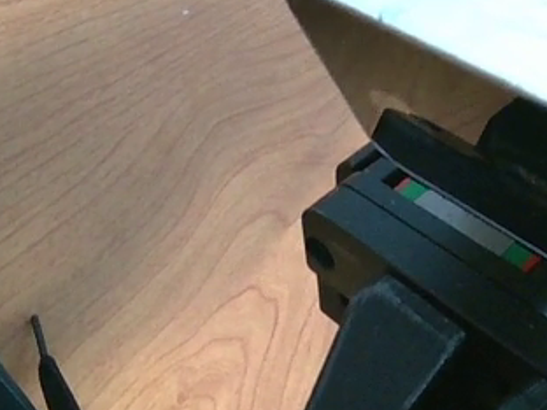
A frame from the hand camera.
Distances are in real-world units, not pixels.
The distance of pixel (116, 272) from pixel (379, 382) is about 16 cm.
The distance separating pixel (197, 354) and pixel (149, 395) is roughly 3 cm.
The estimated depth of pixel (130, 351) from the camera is 24 cm.
